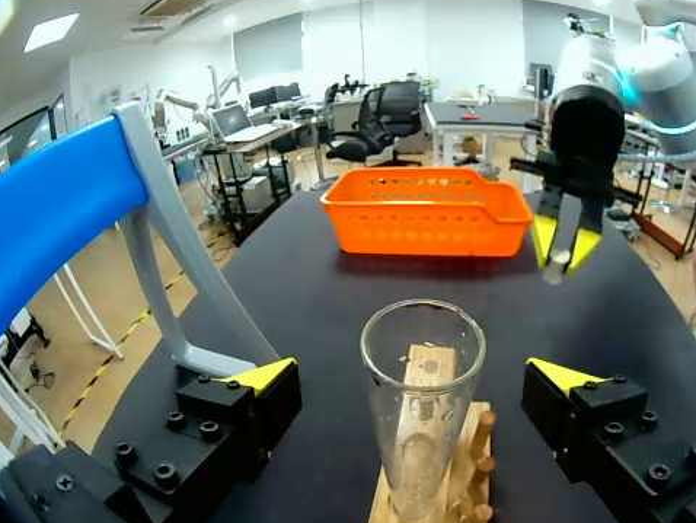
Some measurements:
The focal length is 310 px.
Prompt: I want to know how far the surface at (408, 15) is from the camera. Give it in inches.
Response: About 143.4 inches.

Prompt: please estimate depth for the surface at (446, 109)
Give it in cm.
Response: Roughly 192.3 centimeters.

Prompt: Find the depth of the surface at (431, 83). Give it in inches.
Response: Estimated at 143.8 inches.

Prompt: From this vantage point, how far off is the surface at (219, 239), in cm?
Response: Its depth is about 239.2 centimeters.

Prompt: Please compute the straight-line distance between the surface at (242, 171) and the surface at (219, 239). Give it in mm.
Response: It comes to 723 millimeters.

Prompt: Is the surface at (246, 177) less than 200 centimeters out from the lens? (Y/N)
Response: N

